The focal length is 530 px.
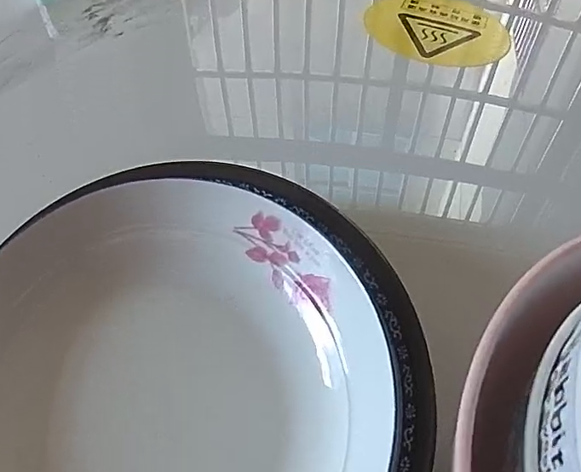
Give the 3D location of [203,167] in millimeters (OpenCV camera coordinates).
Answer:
(-35, -28, 206)

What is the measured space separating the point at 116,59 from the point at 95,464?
0.840 ft

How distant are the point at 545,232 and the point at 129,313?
0.18 meters

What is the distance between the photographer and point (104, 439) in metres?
0.17

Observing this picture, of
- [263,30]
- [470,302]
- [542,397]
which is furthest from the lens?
[263,30]

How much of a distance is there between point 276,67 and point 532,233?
0.564ft

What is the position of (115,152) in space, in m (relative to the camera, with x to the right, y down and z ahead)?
(-0.093, -0.048, 0.267)

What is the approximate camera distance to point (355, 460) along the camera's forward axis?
143 mm

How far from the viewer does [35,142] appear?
28.2 cm

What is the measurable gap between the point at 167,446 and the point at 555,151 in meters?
0.23

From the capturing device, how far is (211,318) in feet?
0.62

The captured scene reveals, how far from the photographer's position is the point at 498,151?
0.25 metres

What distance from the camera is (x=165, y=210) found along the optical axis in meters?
0.19

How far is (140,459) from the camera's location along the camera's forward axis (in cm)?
16.3

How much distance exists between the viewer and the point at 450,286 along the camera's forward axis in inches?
8.14

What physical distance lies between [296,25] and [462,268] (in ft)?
0.67

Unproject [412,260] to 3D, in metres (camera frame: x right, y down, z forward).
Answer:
(0.051, 0.010, 0.215)

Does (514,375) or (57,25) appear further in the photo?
(57,25)

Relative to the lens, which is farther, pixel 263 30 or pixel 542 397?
pixel 263 30

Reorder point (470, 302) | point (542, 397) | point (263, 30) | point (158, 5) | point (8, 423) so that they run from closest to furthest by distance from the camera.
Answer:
point (542, 397), point (8, 423), point (470, 302), point (263, 30), point (158, 5)

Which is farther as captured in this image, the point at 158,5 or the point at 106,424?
the point at 158,5

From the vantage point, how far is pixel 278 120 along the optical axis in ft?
0.89
